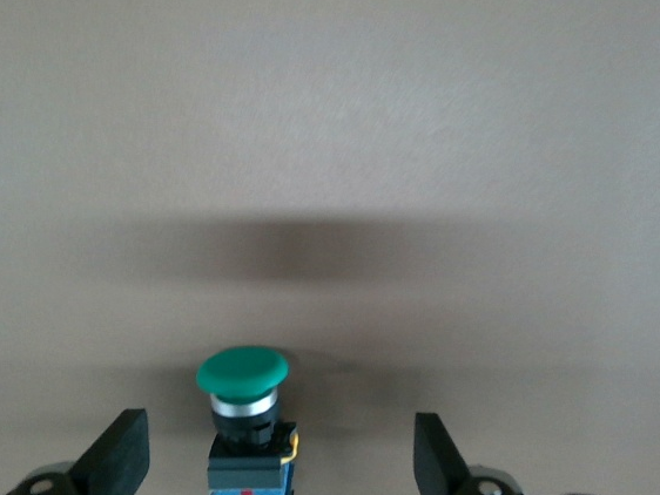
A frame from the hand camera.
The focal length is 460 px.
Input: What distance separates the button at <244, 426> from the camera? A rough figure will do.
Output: roughly 0.19 metres
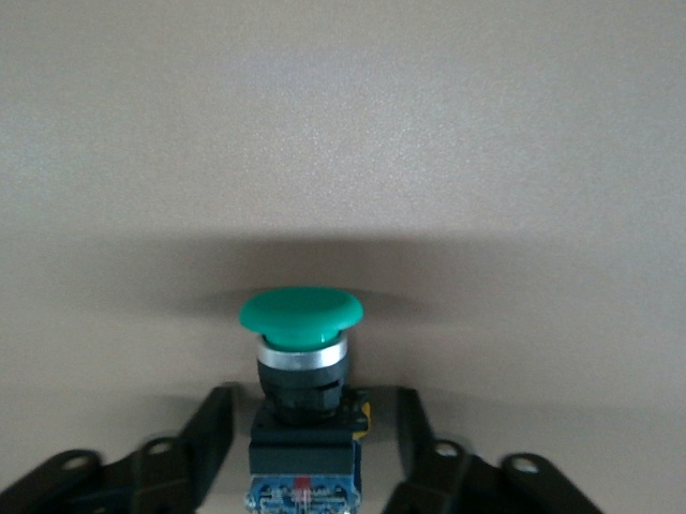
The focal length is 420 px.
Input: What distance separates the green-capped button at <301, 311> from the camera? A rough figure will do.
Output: roughly 0.13 metres
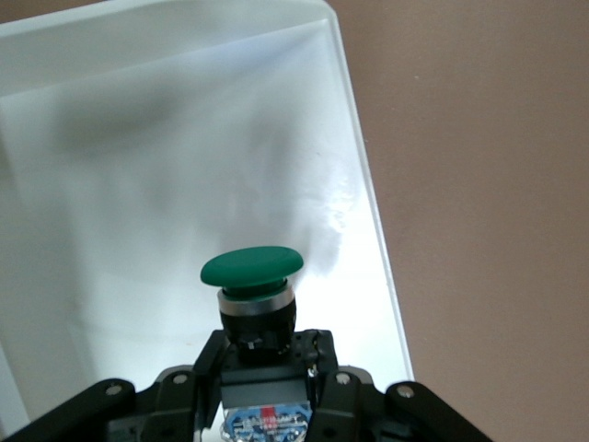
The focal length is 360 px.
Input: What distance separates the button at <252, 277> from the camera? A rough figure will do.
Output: roughly 0.13 metres
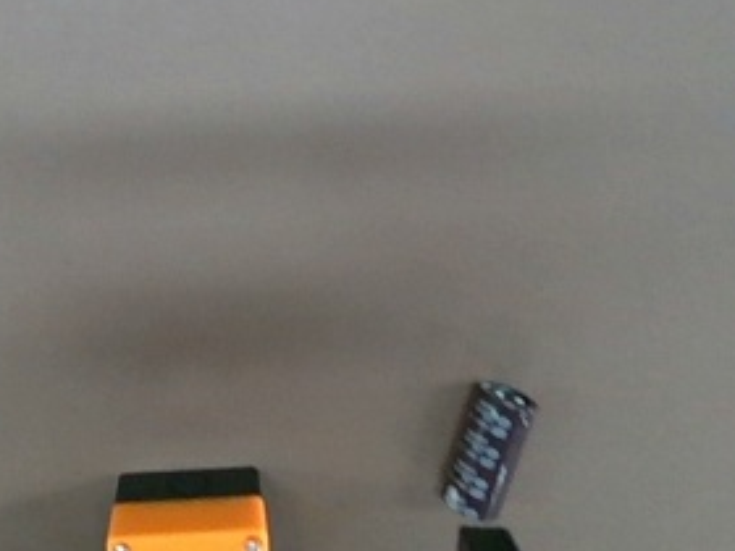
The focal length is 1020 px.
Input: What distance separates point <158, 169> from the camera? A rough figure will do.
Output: roughly 0.47 metres
